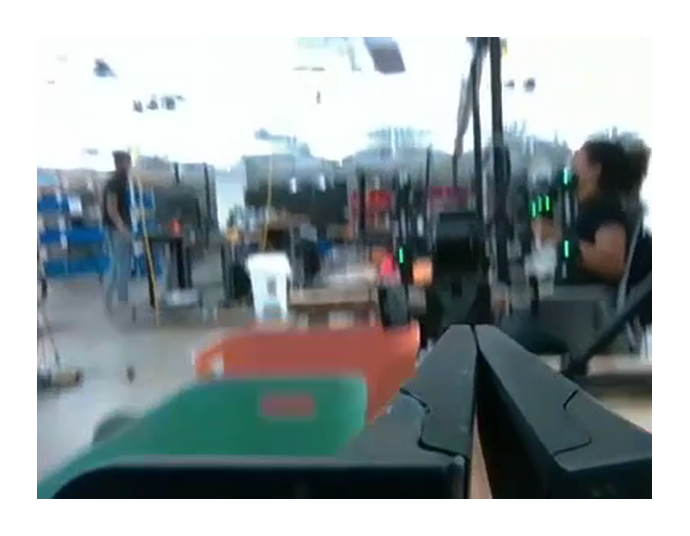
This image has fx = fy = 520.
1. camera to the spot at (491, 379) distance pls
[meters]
approx. 0.08 m
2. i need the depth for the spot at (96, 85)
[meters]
approx. 5.25 m
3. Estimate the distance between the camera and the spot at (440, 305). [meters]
approx. 0.57 m
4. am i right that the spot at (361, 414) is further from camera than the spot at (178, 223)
no
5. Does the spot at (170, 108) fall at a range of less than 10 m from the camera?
yes
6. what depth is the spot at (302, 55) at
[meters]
approx. 4.95 m
